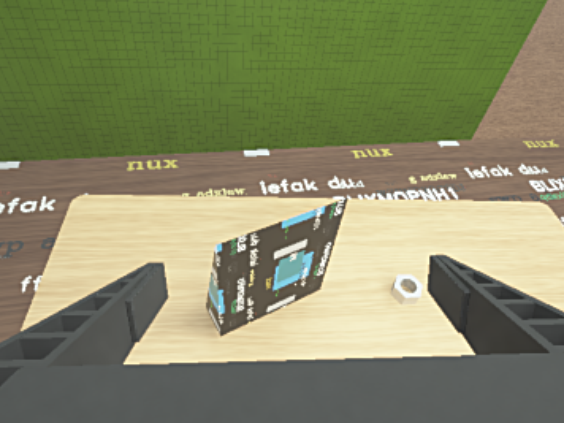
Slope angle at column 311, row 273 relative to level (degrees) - 90°
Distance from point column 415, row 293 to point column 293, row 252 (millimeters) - 144mm
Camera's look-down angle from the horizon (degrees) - 46°
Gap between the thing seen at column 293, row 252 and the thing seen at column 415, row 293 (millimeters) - 70mm
